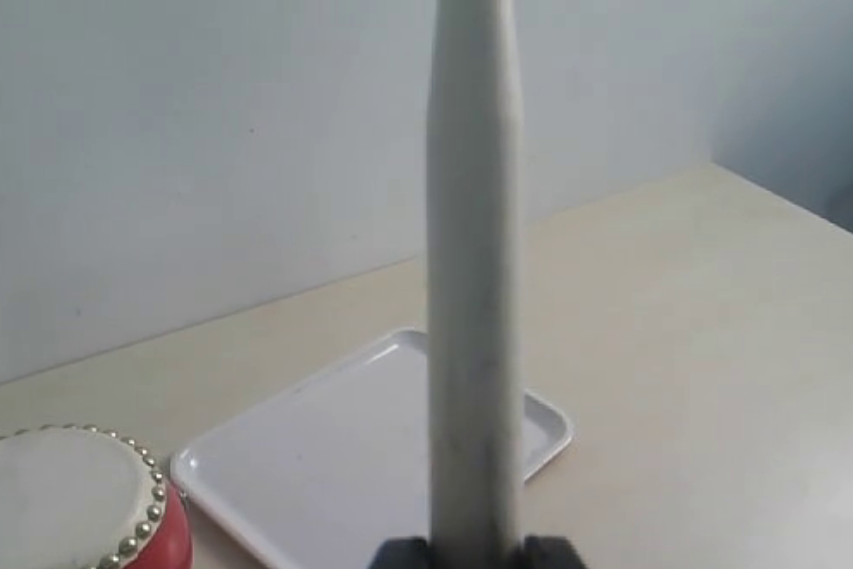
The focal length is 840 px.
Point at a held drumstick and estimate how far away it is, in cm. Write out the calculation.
Position in the image: (473, 258)
Opposite edges: (428, 412), (519, 412)
Span in pixels = 519 − 428 = 91 px
Physical span ≈ 1.2 cm
Depth = focal length × physical span / span in pixels = 840 × 1.2 / 91 = 11.1 cm
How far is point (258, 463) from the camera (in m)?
0.611
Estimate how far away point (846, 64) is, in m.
1.162
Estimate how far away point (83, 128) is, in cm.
58.6
